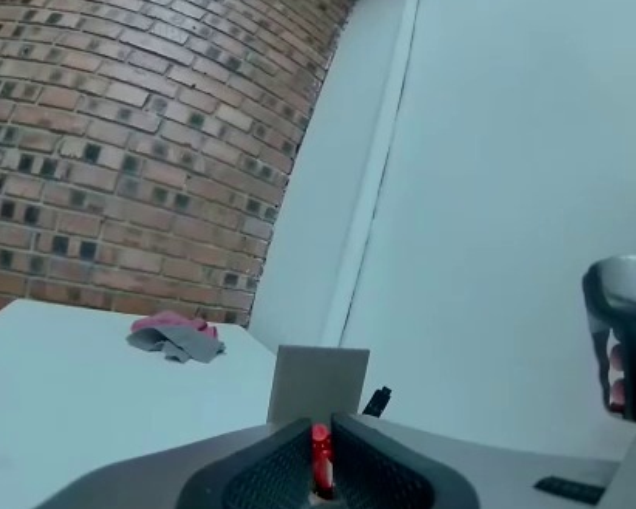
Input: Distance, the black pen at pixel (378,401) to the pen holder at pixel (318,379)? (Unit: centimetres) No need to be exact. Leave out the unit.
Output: 6
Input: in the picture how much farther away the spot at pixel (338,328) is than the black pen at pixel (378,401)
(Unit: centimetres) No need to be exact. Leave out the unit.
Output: 28
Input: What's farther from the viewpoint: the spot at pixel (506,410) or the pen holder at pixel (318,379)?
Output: spot at pixel (506,410)
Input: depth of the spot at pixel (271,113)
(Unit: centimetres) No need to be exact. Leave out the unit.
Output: 75
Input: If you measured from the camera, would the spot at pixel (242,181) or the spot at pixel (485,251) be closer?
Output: spot at pixel (485,251)
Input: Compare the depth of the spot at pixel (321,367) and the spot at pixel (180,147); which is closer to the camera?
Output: spot at pixel (321,367)
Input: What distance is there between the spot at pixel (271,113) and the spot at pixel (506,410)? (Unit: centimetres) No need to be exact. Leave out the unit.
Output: 94
